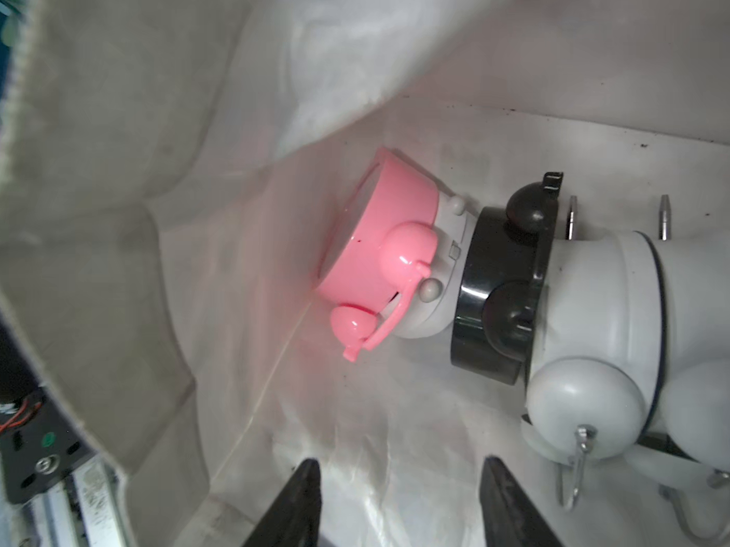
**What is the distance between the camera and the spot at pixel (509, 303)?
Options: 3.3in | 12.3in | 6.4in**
6.4in

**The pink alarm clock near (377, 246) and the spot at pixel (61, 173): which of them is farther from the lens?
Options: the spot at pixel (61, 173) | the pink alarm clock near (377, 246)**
the pink alarm clock near (377, 246)

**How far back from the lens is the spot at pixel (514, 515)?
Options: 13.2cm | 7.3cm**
7.3cm

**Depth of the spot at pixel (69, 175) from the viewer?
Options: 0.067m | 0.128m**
0.067m

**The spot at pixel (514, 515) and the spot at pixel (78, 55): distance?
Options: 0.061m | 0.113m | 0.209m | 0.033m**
0.113m

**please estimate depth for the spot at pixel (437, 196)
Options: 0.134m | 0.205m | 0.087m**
0.205m

